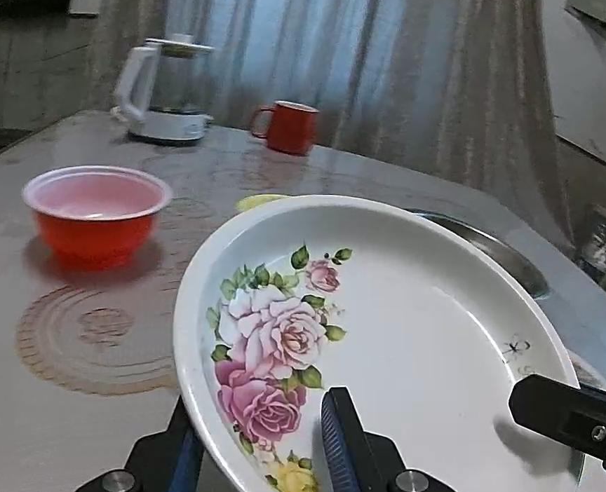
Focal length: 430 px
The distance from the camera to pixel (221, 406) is 11.6 centimetres.
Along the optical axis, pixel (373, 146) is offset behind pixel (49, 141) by 140.4 centimetres.
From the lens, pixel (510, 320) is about 17.4 centimetres away.
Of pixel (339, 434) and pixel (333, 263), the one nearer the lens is pixel (339, 434).
